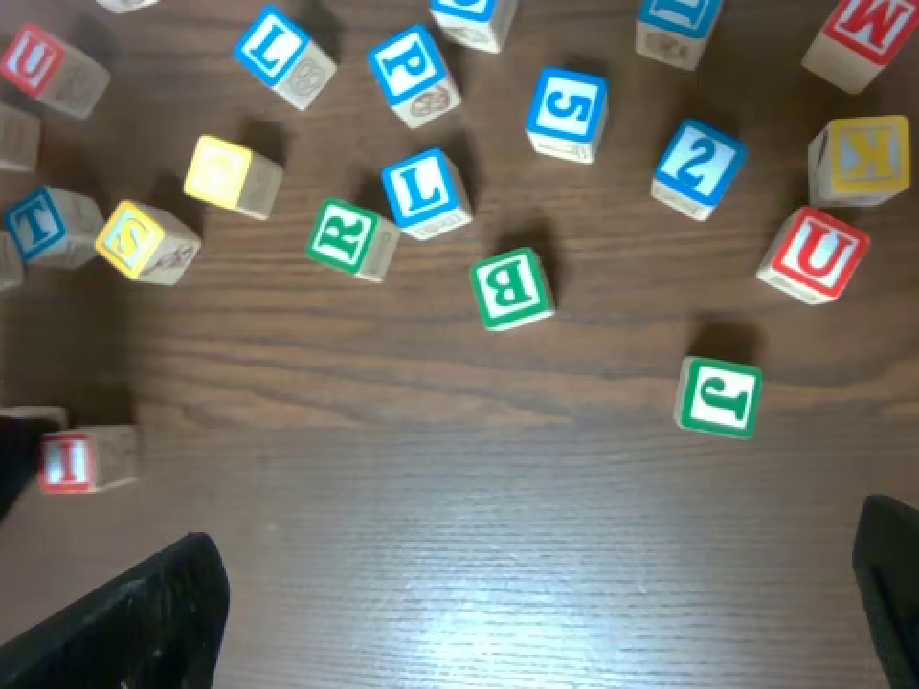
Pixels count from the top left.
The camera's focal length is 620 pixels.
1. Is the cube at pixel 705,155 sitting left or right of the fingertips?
For the cube at pixel 705,155, it's right.
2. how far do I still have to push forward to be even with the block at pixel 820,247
About 17.6 centimeters along the axis.
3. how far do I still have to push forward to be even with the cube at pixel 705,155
About 19.9 centimeters, forward only.
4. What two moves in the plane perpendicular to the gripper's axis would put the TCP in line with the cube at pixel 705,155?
Go 7.8 centimeters to the right and 3.4 centimeters up.
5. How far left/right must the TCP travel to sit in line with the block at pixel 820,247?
12.3 centimeters to the right or so.
